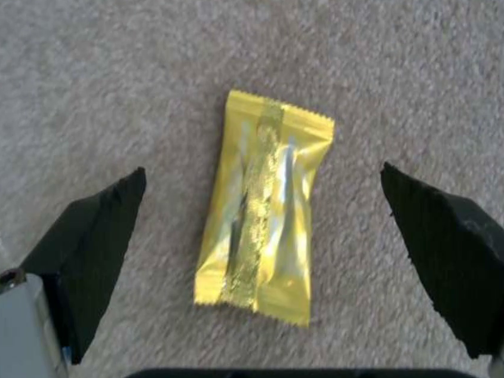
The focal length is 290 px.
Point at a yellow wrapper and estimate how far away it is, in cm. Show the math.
Pixel: (265, 208)
Endpoints: (211, 197), (310, 215)
Span in the image = sqrt((310 - 211)**2 + (215 - 197)**2) = 101 px
Real span ~ 4.9 cm
Distance from the camera = focal length * real span / span in the image = 290 * 4.9 / 101 = 14.1 cm
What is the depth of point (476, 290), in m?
0.083
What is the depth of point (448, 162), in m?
0.152
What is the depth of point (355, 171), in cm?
15.1
